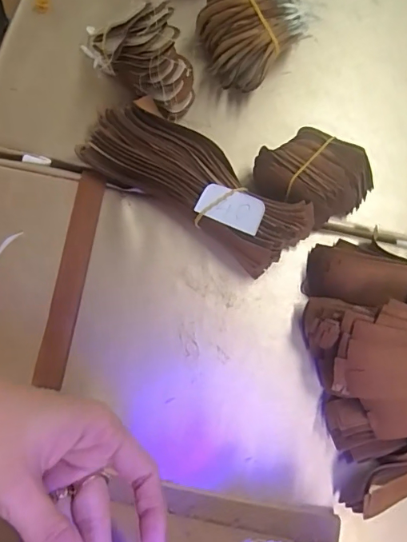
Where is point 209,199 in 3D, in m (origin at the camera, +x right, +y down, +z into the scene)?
(0.004, -0.055, 0.337)

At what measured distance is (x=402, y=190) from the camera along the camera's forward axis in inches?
15.60

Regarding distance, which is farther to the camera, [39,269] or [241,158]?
[241,158]

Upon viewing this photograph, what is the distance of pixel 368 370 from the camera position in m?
0.308

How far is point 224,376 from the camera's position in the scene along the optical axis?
1.143 ft

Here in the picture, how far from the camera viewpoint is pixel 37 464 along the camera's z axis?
0.706ft

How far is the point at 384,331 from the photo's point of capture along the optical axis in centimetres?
30.1

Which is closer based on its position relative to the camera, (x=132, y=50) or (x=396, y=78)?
(x=132, y=50)

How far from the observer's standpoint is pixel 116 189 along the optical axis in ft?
1.207

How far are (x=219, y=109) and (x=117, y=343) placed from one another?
220 mm

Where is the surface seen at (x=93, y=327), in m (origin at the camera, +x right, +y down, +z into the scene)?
(-0.083, 0.041, 0.341)

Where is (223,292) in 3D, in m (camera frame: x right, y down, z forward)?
(0.015, 0.016, 0.359)

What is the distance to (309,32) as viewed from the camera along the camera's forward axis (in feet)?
1.344

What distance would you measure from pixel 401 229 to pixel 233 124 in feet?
0.560

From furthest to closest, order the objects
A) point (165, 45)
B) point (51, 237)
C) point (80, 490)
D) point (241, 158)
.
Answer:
point (241, 158) → point (51, 237) → point (165, 45) → point (80, 490)

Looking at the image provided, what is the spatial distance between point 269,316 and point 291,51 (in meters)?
0.244

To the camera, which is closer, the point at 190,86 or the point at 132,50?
the point at 132,50

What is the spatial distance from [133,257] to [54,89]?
0.178 m

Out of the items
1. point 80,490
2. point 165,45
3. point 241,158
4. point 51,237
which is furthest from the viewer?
point 241,158

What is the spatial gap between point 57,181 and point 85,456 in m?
0.219

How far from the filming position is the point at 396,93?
408 millimetres

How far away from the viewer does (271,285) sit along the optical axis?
1.191ft

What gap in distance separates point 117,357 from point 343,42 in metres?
0.354
